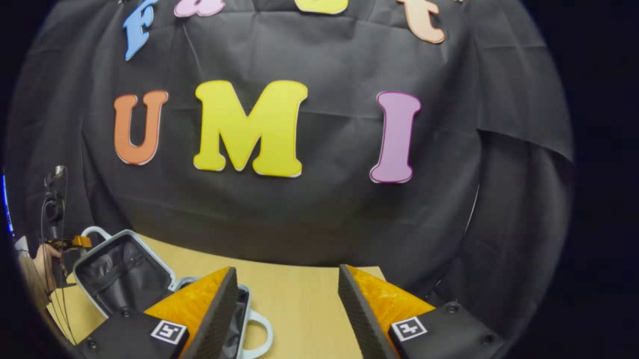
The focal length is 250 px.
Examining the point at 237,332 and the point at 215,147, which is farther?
the point at 215,147

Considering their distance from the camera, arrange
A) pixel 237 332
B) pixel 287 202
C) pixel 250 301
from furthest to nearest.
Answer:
pixel 287 202 > pixel 250 301 > pixel 237 332

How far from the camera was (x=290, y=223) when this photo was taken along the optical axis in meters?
0.81

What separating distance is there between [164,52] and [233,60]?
29.4cm

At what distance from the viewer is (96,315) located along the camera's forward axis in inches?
13.30

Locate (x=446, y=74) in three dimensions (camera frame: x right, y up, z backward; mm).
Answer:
(457, 416, -710)

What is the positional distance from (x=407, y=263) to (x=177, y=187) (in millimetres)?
938

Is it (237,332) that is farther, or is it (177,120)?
(177,120)

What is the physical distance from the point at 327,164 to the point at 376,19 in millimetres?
597

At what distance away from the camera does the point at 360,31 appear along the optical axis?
2.185 feet

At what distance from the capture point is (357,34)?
0.67m

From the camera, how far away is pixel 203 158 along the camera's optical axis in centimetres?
73.8

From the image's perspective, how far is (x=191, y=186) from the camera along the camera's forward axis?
77.1cm

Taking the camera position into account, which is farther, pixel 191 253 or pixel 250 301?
pixel 191 253

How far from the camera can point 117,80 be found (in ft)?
2.15

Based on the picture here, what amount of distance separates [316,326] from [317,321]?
0.076 ft

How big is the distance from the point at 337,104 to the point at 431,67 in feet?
1.24

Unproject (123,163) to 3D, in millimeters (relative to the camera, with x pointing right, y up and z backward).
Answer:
(-766, 86, -745)

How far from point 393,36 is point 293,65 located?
0.37 meters

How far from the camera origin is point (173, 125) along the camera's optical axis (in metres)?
0.72

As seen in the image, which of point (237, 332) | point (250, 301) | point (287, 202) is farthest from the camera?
point (287, 202)

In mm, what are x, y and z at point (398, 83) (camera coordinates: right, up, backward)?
(261, 348, -710)

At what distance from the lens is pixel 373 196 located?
2.644ft
